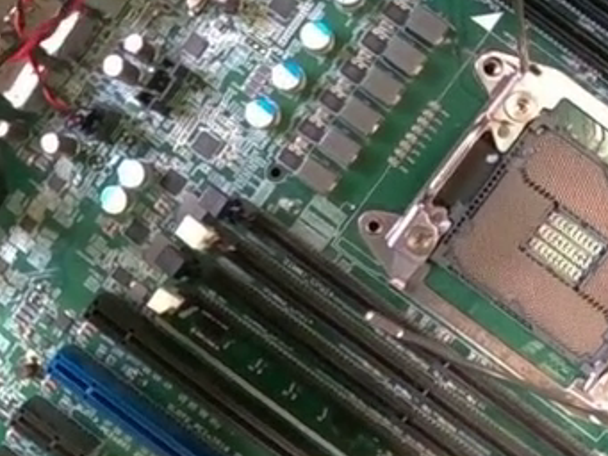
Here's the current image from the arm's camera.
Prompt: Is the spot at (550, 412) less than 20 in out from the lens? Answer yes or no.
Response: yes

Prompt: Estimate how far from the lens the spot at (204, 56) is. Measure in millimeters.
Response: around 207 mm

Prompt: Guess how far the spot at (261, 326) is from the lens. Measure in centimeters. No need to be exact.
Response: around 21 cm

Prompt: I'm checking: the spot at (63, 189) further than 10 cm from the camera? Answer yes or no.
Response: yes

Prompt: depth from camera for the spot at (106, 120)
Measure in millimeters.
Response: around 203 mm

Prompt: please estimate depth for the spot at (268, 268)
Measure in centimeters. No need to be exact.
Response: around 20 cm

